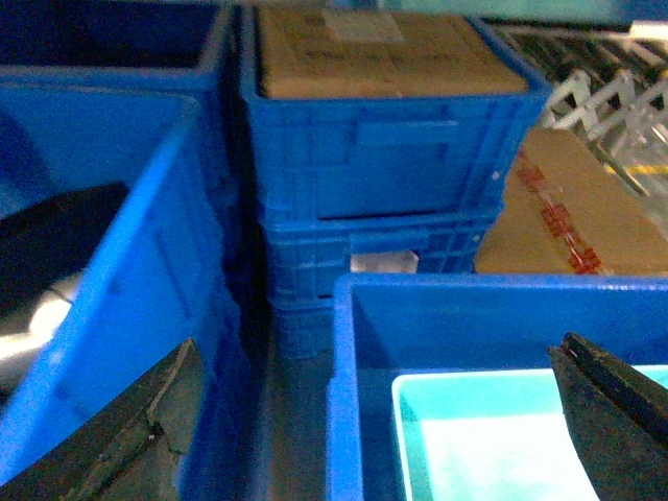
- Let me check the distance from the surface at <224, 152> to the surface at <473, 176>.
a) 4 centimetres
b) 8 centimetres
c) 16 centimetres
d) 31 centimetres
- d)
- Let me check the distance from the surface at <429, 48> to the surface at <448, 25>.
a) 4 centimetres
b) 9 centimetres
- b)
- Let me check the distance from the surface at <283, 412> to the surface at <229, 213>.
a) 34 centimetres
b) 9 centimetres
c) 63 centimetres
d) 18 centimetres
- a)
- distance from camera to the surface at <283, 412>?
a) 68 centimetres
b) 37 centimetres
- a)
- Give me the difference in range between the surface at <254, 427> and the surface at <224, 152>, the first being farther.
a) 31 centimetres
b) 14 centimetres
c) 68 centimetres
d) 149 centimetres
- b)
